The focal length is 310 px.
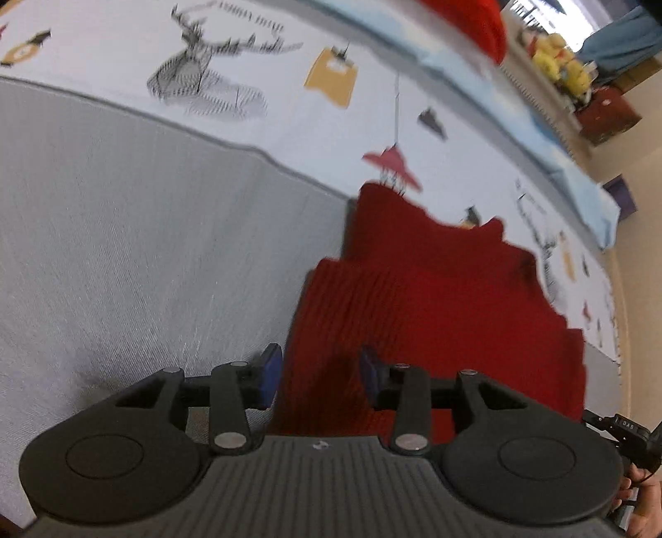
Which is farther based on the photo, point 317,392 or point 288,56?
point 288,56

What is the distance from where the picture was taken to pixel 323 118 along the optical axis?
0.983ft

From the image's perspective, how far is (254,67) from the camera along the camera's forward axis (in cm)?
28.1

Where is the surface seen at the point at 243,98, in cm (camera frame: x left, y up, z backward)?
(7.8, 17.5, -26.0)

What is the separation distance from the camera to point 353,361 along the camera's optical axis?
0.193 meters

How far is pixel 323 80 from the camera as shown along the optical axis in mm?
325

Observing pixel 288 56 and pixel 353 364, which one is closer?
pixel 353 364

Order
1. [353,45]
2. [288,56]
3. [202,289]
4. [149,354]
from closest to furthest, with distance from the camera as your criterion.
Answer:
[149,354] < [202,289] < [288,56] < [353,45]

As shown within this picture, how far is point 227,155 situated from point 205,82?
3.97 inches

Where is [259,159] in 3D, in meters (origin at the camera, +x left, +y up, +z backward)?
(0.054, 0.100, -0.246)

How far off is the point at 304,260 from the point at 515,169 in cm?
55.5

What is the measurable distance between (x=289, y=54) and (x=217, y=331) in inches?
13.39

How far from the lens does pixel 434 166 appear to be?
0.372 m

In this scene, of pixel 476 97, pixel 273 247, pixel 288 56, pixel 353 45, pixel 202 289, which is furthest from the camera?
pixel 476 97

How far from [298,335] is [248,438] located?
0.138 metres

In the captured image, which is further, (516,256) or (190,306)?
(516,256)

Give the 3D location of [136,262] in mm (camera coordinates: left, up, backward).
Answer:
(123, 10, -178)

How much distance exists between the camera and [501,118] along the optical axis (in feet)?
1.904

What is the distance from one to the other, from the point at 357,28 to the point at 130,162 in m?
0.491

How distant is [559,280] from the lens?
0.484 meters

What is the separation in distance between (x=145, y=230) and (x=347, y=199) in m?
0.174

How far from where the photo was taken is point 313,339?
0.197 metres

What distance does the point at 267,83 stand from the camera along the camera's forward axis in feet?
0.922
